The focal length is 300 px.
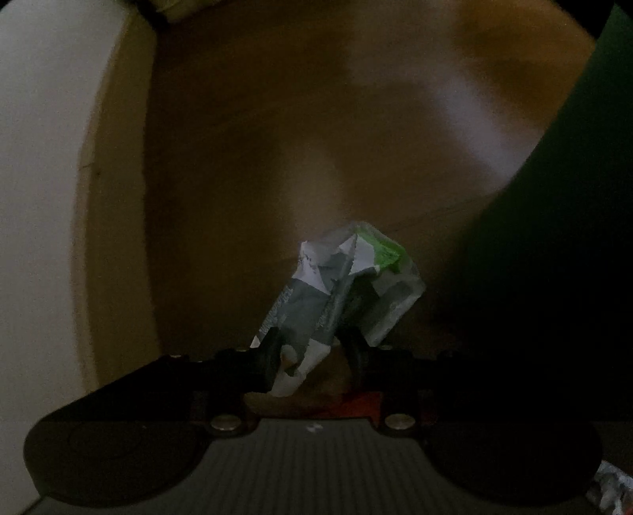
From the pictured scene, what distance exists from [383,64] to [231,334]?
0.744 feet

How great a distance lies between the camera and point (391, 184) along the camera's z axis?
170 millimetres

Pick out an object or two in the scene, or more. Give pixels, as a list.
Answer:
- cream wall [40, 198]

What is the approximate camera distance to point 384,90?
184 millimetres

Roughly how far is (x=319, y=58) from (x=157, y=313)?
0.24m

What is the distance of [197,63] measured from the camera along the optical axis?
23.0 centimetres

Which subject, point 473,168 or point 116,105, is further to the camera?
point 116,105

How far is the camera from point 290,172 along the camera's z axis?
183 millimetres

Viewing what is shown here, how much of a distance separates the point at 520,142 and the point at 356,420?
0.20 m

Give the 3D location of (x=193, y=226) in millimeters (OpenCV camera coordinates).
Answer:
(-86, -26, 190)

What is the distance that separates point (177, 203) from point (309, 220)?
0.10 meters

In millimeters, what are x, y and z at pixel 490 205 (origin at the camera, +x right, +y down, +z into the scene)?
(104, -35, 150)

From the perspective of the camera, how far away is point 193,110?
0.704 feet

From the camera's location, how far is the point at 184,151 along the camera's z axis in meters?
0.21

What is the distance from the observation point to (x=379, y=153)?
0.17 meters

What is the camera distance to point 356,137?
0.18m

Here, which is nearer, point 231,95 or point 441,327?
point 441,327

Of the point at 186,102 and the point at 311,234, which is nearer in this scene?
the point at 311,234
